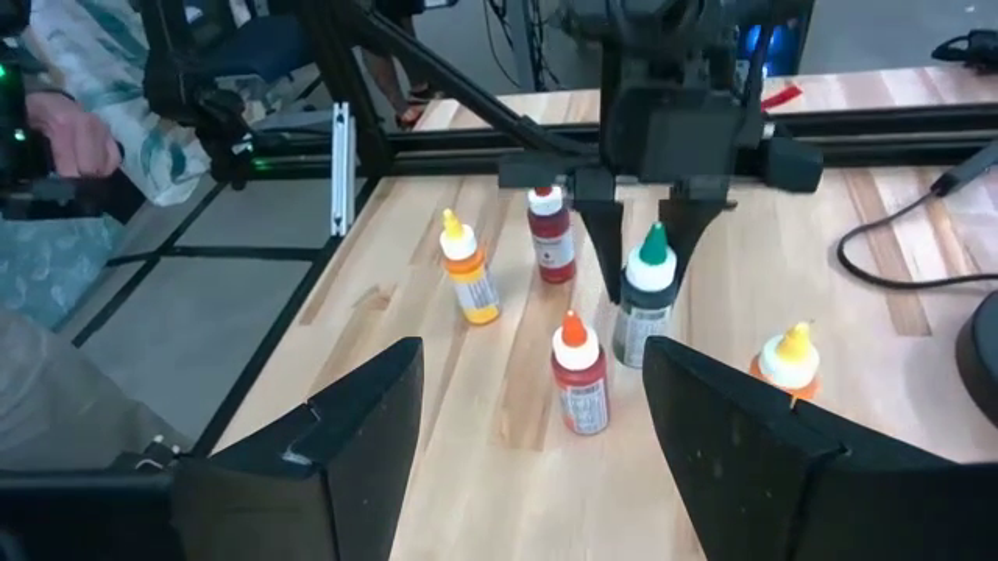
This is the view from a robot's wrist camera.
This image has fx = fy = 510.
Prompt: Looking at this photo's reflection in a mirror, which side of the picture is the orange bottle @ (785, 363) on, left or right?
A. left
B. right
Response: A. left

Prompt: With focus locked on the red bottle @ (549, 218), does the orange bottle @ (785, 363) sit behind the focus or in front of the focus?
A. in front of the focus
B. behind the focus
Response: A. in front of the focus

Prompt: Which side of the frame, right or left, is free of the orange bottle @ (785, 363)?
A. left
B. right
Response: A. left

Prompt: Pushing a blind up over this picture from the bottom, which disappears first: the orange bottle @ (785, 363) or the red bottle @ (549, 218)?
A. the red bottle
B. the orange bottle
Response: B. the orange bottle

Prompt: If the orange bottle @ (785, 363) and the red bottle @ (549, 218) swapped places, would the orange bottle @ (785, 363) end up farther from the camera than it is now?
A. no
B. yes
Response: B. yes

